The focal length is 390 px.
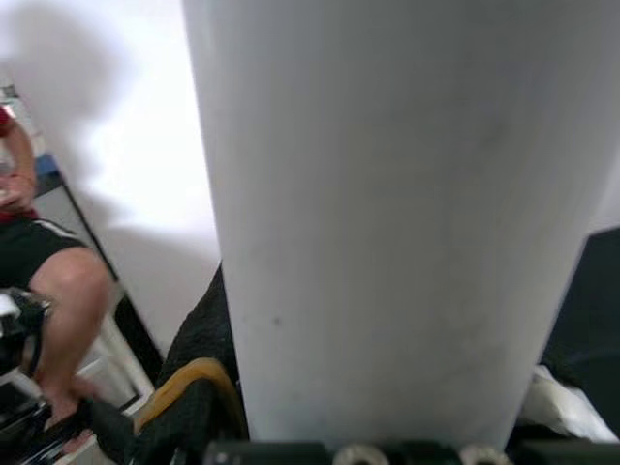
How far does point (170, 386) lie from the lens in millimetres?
66

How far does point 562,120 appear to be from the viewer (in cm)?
4.5

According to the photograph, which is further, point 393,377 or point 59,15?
point 59,15

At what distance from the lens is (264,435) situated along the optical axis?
0.226 feet

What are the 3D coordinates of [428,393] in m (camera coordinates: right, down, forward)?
(0.019, 0.026, 0.061)

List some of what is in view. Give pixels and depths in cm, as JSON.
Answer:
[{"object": "leg", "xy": [74, 302], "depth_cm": 82.5}]

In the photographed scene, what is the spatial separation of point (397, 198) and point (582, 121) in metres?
0.024

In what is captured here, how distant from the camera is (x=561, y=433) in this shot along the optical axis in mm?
66

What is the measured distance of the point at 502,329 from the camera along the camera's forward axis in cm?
5.7

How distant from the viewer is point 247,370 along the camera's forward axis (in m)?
0.067

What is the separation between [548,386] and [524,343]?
16 mm

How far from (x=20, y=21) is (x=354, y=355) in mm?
1081

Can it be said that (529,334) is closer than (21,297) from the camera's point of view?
Yes

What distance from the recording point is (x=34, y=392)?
0.235 metres

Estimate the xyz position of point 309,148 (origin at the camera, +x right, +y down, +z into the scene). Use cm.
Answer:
(0.0, -1.0, 4.8)

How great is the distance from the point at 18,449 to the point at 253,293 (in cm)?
27.3

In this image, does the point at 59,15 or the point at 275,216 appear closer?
the point at 275,216

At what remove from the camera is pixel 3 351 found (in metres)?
0.222
